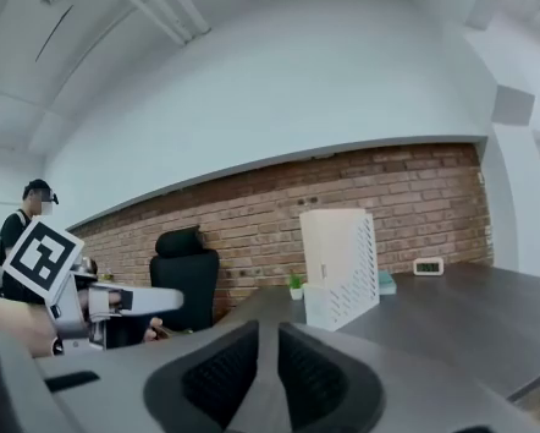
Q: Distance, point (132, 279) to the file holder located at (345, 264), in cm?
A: Approx. 160.8 centimetres
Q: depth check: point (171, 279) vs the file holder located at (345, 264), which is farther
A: Point (171, 279)
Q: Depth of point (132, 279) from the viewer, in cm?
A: Approx. 126.6 centimetres
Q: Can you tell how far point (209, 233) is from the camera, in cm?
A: Approx. 109.9 centimetres
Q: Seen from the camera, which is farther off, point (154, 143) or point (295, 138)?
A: Point (154, 143)
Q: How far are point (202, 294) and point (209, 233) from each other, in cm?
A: Approx. 37.1 centimetres
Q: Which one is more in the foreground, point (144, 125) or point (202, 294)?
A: Point (202, 294)
